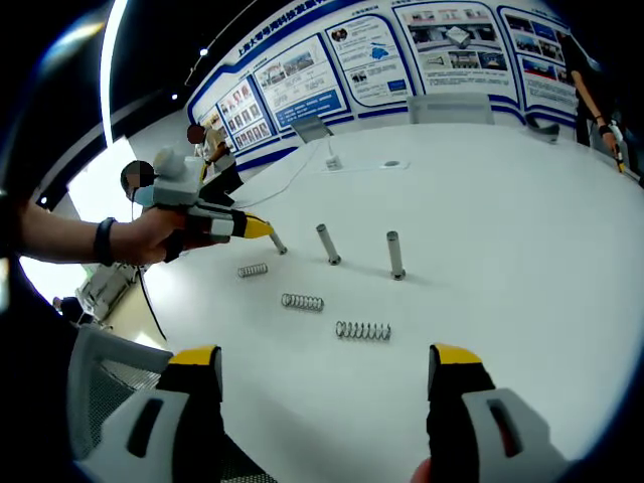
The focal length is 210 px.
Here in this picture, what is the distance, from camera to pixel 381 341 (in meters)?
0.176

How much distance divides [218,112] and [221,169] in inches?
70.14

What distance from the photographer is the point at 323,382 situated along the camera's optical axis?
0.162 meters

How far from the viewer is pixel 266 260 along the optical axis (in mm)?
343

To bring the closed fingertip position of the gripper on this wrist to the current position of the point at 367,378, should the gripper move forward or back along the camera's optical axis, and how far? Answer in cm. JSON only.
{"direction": "forward", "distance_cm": 2.7}

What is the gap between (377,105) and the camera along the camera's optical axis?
1.769 meters

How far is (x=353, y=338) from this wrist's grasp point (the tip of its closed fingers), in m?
0.070

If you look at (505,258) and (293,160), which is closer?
(505,258)

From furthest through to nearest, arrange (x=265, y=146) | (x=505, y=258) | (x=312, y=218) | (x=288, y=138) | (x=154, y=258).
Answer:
(x=265, y=146)
(x=288, y=138)
(x=312, y=218)
(x=154, y=258)
(x=505, y=258)

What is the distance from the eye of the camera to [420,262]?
231 millimetres

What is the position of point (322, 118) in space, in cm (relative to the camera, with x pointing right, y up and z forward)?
(-4.5, 156.1, 218.3)

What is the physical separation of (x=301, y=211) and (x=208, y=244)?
0.700 ft

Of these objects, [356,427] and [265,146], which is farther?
[265,146]

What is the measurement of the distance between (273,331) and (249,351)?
38 mm

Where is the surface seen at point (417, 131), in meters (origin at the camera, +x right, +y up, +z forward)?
(0.368, 0.478, 0.706)

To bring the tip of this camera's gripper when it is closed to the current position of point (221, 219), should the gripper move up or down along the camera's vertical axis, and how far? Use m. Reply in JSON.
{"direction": "up", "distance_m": 0.099}

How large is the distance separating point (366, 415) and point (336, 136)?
1.233 metres

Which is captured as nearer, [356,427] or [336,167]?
[356,427]

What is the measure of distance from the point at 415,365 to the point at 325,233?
173mm

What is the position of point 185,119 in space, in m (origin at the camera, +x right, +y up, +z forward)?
(-3.171, 2.933, 3.316)

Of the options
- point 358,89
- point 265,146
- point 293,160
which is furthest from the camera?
point 265,146

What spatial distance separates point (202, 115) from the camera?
308.9 centimetres

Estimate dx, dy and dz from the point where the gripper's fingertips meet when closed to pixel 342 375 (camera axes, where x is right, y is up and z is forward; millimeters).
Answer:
(10, -49, 36)

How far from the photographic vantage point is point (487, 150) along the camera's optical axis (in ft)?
1.342

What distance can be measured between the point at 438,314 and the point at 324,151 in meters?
0.828

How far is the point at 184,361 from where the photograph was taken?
0.079 m

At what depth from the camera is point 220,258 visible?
41.2cm
